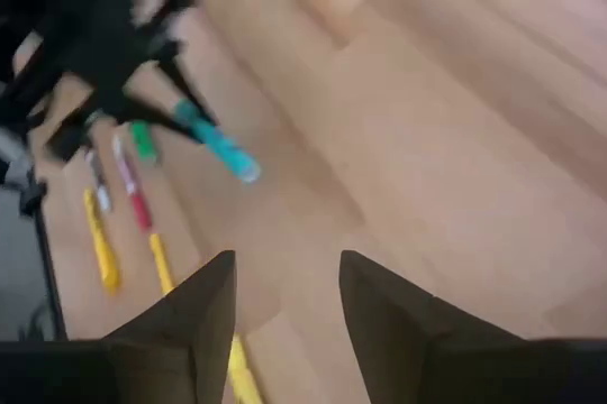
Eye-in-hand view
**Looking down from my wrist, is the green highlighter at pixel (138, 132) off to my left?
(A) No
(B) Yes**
B

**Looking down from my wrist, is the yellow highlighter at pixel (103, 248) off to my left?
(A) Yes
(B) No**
A

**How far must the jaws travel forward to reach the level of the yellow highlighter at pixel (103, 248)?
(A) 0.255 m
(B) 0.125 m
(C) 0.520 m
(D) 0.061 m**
A

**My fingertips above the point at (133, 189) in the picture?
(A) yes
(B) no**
B

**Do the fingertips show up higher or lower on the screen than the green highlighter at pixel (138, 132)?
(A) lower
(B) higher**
A

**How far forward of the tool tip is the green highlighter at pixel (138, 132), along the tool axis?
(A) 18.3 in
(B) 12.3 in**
B

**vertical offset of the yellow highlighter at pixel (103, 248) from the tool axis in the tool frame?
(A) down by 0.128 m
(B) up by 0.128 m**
A

